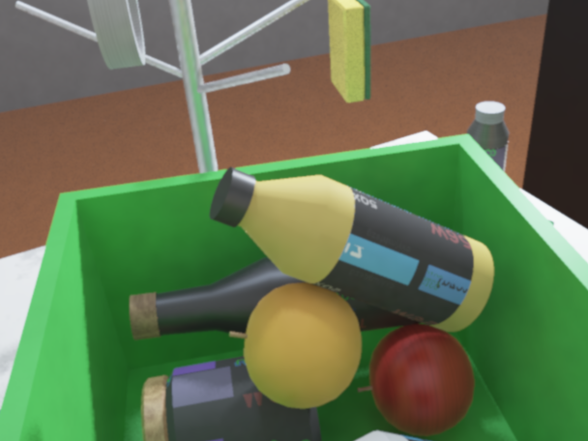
In this image, the depth of the sponge @ (350,45) is roughly 57.1 centimeters.
Comparing pixel (4,434) with pixel (538,330), the object at greater depth is pixel (538,330).
Of pixel (426,379) and pixel (216,266), the one nearer the lens is pixel (426,379).
Looking through the camera, the bottle @ (360,247) is about 33.7 centimeters away.
The estimated depth of pixel (152,320) from the camera is 41.7 centimeters.
